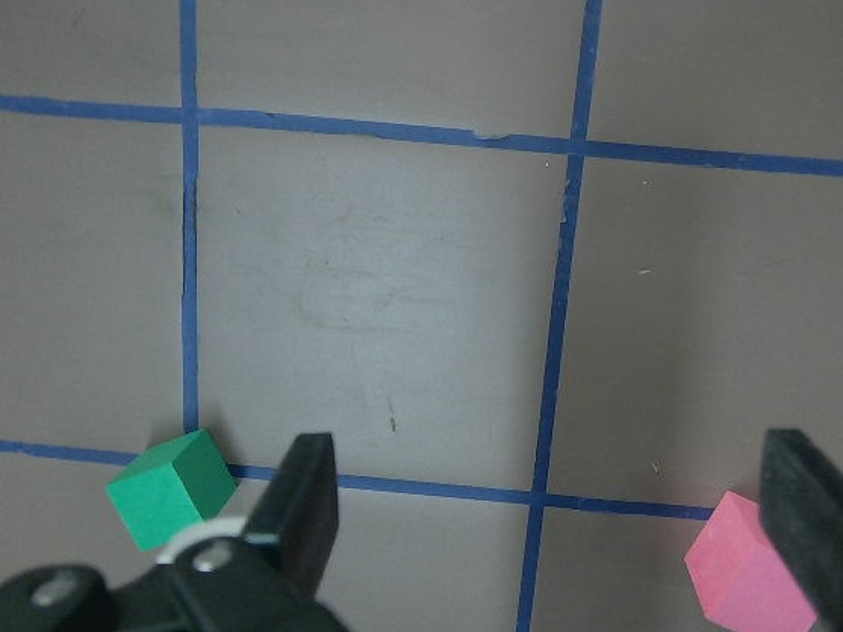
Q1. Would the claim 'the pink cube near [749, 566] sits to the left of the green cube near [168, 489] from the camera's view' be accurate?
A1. no

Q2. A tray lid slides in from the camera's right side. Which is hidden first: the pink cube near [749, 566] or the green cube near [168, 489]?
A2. the pink cube

